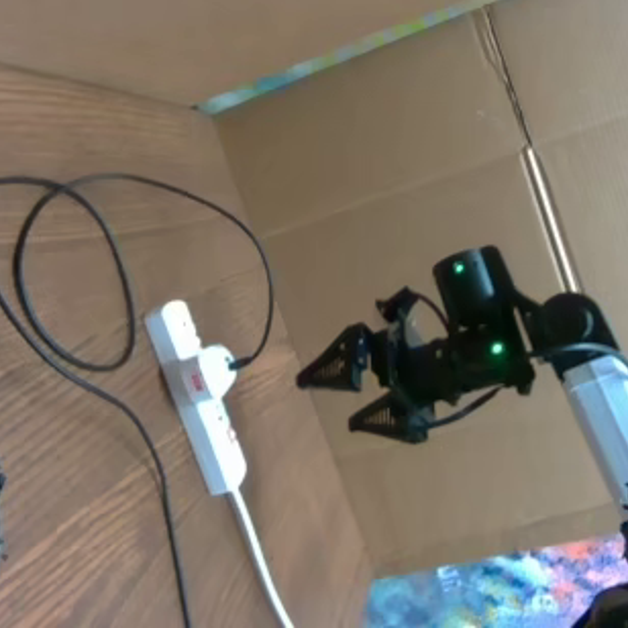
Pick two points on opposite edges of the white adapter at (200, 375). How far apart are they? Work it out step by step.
Physical span ≈ 20.5 cm
Edge pixels: (175, 303), (240, 485)
Span in the image = √((240 − 175)² + (485 − 303)²) = 193 px
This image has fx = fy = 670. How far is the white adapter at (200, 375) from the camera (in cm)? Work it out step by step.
Depth = focal length × physical span ÷ span in the image = 670 × 20.5 ÷ 193 = 71.2 cm
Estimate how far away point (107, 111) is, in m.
0.74
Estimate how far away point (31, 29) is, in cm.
54.5
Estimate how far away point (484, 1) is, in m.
0.95
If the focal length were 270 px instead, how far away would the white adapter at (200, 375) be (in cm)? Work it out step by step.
Depth = focal length × physical span ÷ span in the image = 270 × 20.5 ÷ 193 = 28.7 cm
